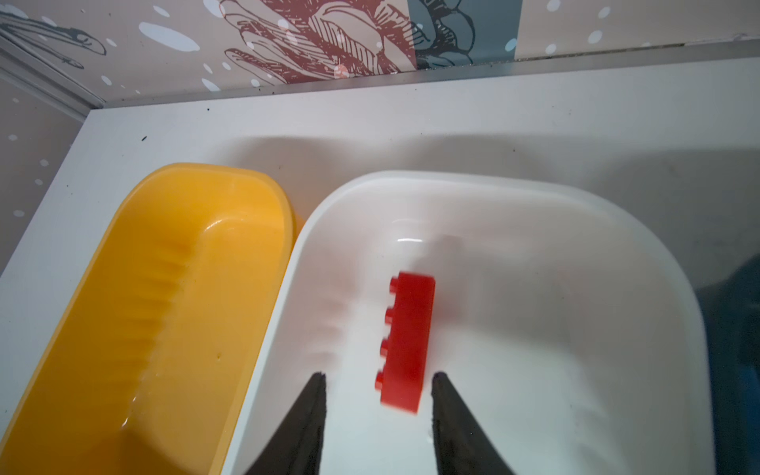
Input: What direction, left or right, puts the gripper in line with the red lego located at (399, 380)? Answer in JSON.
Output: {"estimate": "right"}
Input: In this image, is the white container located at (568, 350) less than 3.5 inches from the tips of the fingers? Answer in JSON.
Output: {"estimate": false}
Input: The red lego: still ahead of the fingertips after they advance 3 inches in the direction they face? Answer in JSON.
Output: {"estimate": false}
